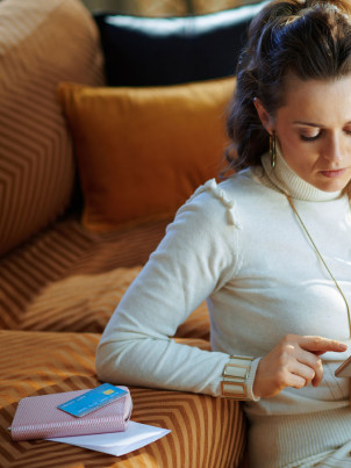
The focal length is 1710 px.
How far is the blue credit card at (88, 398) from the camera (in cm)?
279.4
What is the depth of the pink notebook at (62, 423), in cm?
276.5
